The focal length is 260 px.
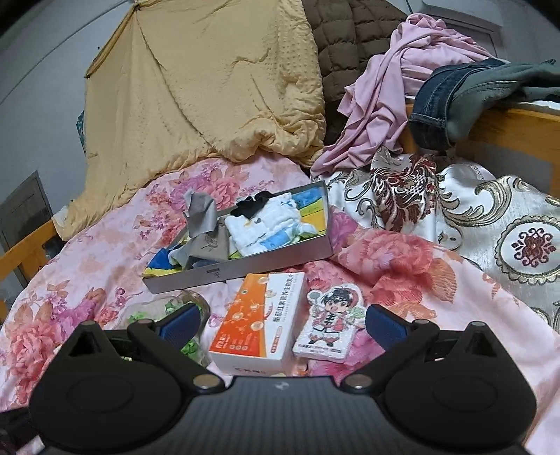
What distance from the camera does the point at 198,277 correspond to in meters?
0.412

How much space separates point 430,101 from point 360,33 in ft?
1.913

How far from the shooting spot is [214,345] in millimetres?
242

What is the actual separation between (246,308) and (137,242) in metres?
0.488

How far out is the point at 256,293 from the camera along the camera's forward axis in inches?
11.92

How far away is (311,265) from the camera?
0.366 metres

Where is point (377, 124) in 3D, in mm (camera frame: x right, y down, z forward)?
(200, -256, 490)

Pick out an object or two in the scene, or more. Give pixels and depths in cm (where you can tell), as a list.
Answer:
- orange-and-white box [259,320]: 26.2 cm
- white towel [266,222]: 42.6 cm
- wooden bed rail [507,129]
- grey metal tray [245,267]
- yellow quilt [210,87]: 89.5 cm

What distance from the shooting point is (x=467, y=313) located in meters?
0.185

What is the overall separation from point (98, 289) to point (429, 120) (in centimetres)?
65.9

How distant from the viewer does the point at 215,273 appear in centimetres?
40.3

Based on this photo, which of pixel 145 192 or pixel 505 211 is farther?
pixel 145 192

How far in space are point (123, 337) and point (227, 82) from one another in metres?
1.089

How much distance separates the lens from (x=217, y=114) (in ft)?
2.808

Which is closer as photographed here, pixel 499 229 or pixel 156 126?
pixel 499 229

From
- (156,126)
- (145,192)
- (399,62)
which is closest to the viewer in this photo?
(399,62)

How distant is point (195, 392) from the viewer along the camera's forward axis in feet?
0.171

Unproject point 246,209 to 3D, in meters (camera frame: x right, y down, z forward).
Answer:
(-0.066, -0.059, 0.453)
